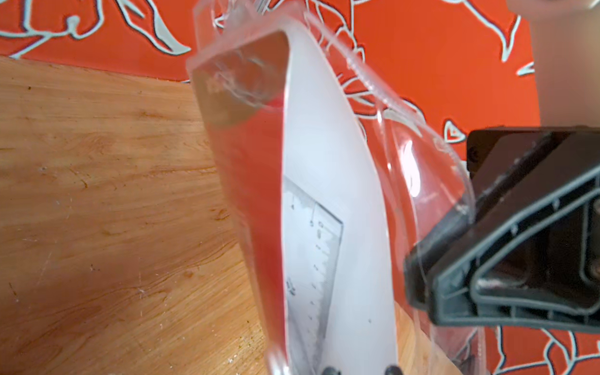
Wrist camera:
What distance separates the surface at (539, 97) from the camera? (Unit: centimeters) Round it.
Depth: 13 centimetres.
For this image, is the surface at (12, 102) less than 20 centimetres away from the camera?
nope
Quick one: depth of the surface at (589, 224)? (Unit: centimeters) Round it.
The depth is 10 centimetres.
Is the surface at (433, 42) further away from the camera than the surface at (36, 353)?
yep
What's the depth of the surface at (102, 184) in this frame? (Unit: centimeters) Round it.
Roughly 40 centimetres.
